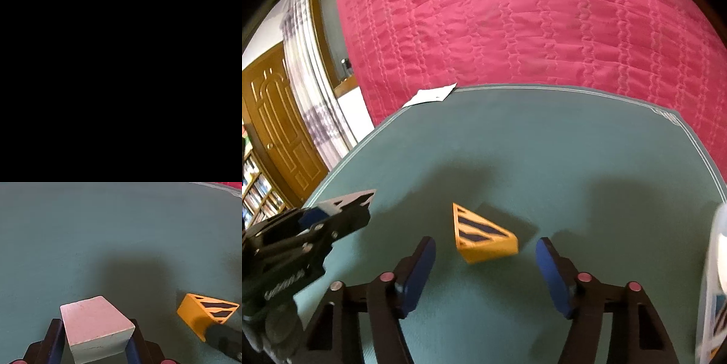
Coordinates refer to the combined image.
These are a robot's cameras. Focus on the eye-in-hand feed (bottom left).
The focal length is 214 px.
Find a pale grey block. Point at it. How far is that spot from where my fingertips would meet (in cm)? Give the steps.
Where the fingertips would meet: at (95, 324), depth: about 13.1 cm
Pale grey block: at (96, 329), depth: about 9.9 cm
Ahead = object depth - fingertip depth = 9.9 - 13.1 = -3.2 cm
Right of the fingertips: about 0.1 cm
Down from the fingertips: about -0.6 cm
Total distance = sqrt(ahead^2 + right^2 + down^2) = sqrt((-3.2)^2 + 0.1^2 + (-0.6)^2) = 3.3 cm
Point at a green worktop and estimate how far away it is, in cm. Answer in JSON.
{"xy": [25, 250], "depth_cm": 24.0}
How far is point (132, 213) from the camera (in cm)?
31.7
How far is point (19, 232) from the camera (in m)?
0.263
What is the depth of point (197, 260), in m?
0.251
